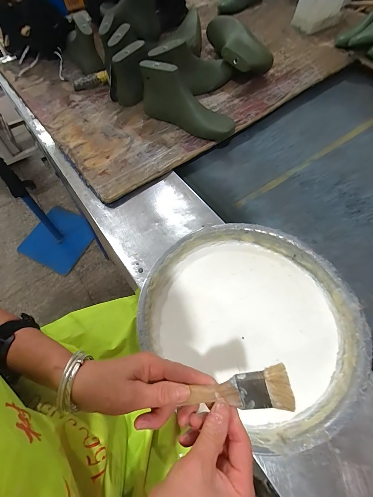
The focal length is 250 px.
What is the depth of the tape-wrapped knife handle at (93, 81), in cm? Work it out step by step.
Edge pixels: (73, 86), (109, 77)
Actual size ≈ 11.7 cm
Apparent size = √((109 - 73)² + (86 - 77)²) = 37 px
Distance from the camera = focal length × actual size / apparent size = 250 × 11.7 / 37 = 79.1 cm
